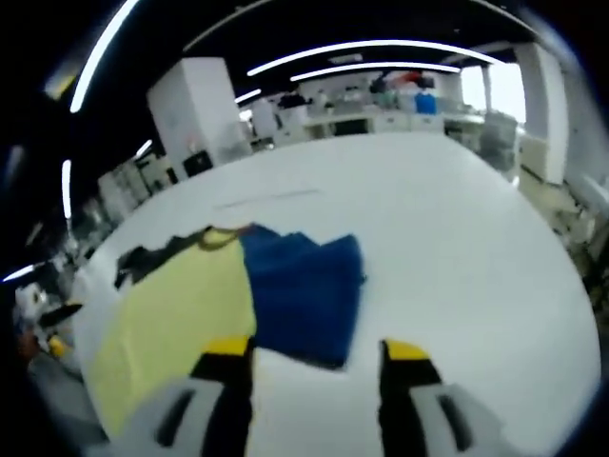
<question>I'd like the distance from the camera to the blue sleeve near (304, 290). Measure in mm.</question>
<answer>I'd estimate 184 millimetres.</answer>
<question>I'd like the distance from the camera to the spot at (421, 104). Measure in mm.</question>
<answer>I'd estimate 1693 millimetres.</answer>
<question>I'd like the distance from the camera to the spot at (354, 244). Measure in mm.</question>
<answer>I'd estimate 207 millimetres.</answer>
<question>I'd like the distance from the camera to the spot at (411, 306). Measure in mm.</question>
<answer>I'd estimate 161 millimetres.</answer>
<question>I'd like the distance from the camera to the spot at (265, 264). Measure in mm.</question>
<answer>I'd estimate 230 millimetres.</answer>
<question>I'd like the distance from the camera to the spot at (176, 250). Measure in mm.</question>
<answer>I'd estimate 348 millimetres.</answer>
